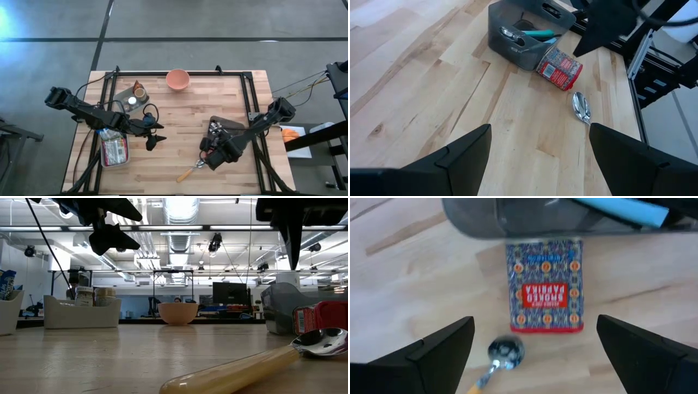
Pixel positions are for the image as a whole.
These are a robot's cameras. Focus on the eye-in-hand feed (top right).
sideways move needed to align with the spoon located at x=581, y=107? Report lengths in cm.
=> right 10.4 cm
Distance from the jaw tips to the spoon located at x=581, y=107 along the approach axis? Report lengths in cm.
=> around 23.7 cm
